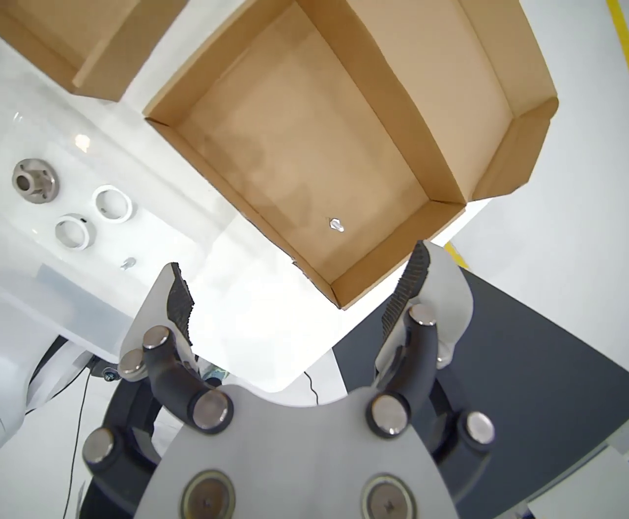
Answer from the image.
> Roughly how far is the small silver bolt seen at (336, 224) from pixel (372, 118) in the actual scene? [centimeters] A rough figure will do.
Around 15 centimetres, point to point.
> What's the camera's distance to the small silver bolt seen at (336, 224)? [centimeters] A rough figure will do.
About 34 centimetres.
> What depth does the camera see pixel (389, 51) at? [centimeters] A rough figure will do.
Estimated at 22 centimetres.
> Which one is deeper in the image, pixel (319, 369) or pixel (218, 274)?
I think pixel (319, 369).
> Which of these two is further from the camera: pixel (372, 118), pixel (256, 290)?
It's pixel (256, 290).
